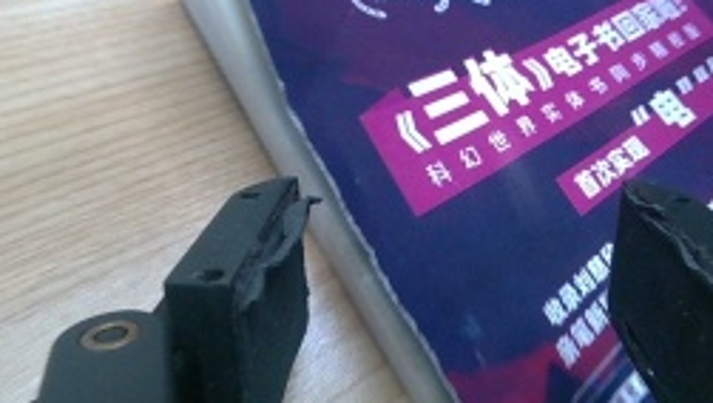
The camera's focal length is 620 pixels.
> What distance is the book located at 529,120 from the camera at (millimetres)? Digits only.
142
> What distance is the spot at pixel 529,202 from the camera at (millimetres)? Digits only.
129
> What distance is the spot at pixel 160,78 from the camera at (millimetres)? Digits only.
141
> What distance is the spot at pixel 674,219 from the camera at (millimetres)? Digits only.
84
> What distance is the spot at pixel 470,166 from the camera at (millimetres)? Digits only.
130
> What distance is the spot at pixel 350,219 from the camera at (millimetres)? Digits only.
114
